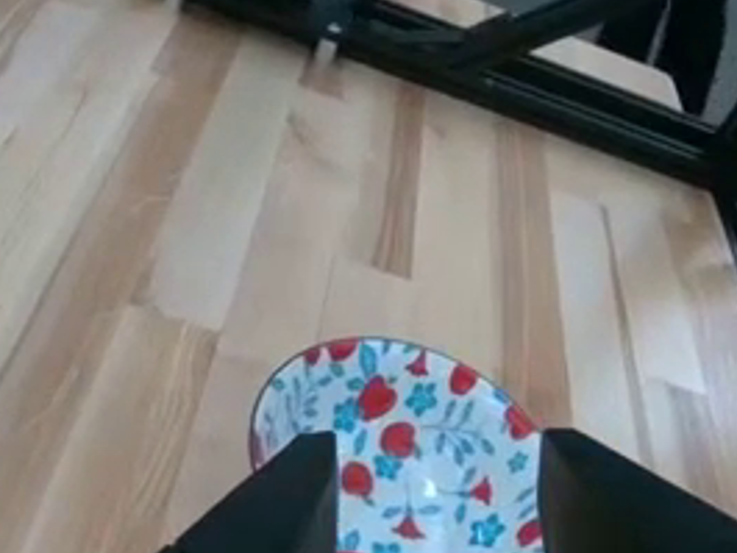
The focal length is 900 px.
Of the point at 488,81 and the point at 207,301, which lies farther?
the point at 488,81

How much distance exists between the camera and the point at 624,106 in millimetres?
703

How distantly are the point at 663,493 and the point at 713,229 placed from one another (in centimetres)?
60.0

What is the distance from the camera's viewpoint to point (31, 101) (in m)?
0.485

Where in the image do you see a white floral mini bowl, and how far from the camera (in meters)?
(401, 479), 0.365 meters

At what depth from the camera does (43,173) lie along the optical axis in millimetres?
447

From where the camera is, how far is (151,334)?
394mm

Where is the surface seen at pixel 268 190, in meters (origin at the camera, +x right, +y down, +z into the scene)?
(-0.055, -0.047, 0.501)

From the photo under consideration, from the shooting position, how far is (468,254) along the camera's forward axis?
51.9 centimetres

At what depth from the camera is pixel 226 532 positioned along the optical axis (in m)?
0.076

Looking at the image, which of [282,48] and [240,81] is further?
[282,48]

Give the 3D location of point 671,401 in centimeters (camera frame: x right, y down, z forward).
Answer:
(16.3, 6.8, 48.2)

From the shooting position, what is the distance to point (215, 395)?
0.381m

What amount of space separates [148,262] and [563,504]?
0.355 meters

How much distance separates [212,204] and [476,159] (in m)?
0.203

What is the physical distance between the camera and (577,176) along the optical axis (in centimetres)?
63.1

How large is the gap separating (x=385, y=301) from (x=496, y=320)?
0.064 m

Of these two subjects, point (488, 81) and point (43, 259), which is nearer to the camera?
point (43, 259)
